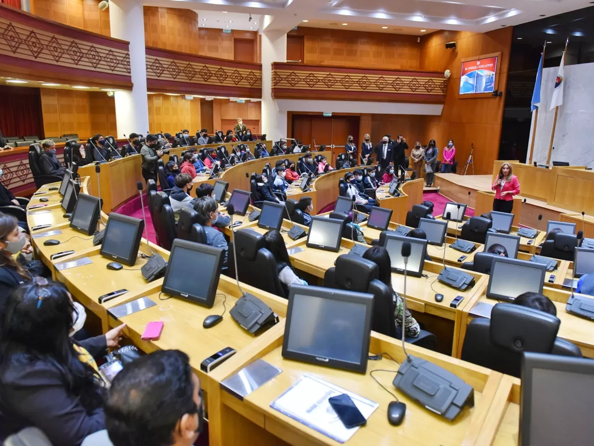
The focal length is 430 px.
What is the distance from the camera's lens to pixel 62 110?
1455 centimetres

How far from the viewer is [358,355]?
2.01 meters

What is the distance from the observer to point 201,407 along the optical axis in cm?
135

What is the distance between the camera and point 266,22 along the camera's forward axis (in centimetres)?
1551

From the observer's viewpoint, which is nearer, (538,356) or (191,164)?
(538,356)

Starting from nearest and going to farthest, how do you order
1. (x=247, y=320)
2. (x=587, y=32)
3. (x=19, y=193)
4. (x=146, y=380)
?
1. (x=146, y=380)
2. (x=247, y=320)
3. (x=19, y=193)
4. (x=587, y=32)

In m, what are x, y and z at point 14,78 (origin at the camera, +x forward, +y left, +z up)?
(8.46, 5.49, 2.81)

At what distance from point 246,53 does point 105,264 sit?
61.1ft

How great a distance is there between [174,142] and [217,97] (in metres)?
4.66

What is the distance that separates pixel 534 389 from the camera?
1.47 metres

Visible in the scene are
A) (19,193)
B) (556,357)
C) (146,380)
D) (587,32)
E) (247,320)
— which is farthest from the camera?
(587,32)

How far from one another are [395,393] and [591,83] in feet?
43.5

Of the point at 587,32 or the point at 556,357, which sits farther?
the point at 587,32

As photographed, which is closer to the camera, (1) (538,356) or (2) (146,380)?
(2) (146,380)

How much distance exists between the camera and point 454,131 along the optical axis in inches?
692

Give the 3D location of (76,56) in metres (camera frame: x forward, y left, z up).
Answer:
(10.34, 5.26, 3.95)

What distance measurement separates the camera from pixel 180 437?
125 cm

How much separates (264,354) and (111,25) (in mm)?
13351

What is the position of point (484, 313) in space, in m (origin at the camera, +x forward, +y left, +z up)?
(3.06, -1.34, -0.65)

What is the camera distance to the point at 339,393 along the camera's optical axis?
1846 mm

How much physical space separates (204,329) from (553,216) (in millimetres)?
9484

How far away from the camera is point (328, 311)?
82.3 inches

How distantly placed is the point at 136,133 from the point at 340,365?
39.9ft
